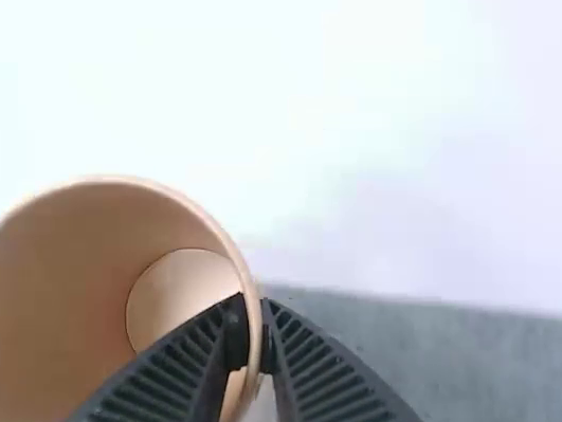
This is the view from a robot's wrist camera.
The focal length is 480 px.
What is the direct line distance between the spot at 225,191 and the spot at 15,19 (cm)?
21.3

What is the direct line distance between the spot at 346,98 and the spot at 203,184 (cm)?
15.7

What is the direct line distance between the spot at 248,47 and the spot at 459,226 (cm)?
24.7

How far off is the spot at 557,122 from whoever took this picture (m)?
0.367

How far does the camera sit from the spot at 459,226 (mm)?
439

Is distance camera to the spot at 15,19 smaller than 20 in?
yes

